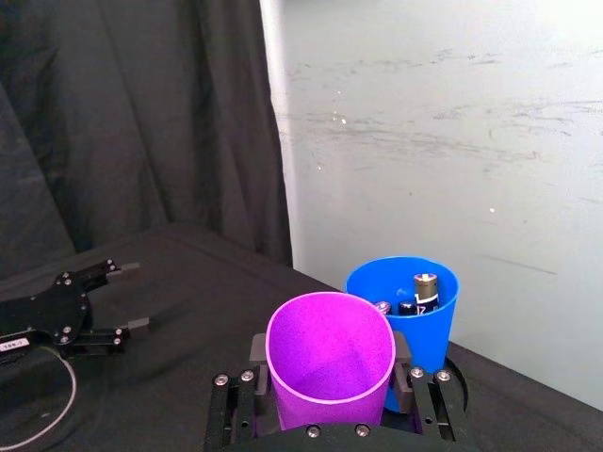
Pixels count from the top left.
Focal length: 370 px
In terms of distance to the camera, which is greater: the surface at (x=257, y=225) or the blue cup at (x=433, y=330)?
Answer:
Between the surface at (x=257, y=225) and the blue cup at (x=433, y=330), the object deeper in the scene is the surface at (x=257, y=225).
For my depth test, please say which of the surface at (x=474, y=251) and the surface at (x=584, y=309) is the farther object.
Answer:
Of the surface at (x=474, y=251) and the surface at (x=584, y=309), the one with the larger depth is the surface at (x=474, y=251).
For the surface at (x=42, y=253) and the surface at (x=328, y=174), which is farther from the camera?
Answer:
Looking at the surface at (x=42, y=253) and the surface at (x=328, y=174), the one further back is the surface at (x=328, y=174).
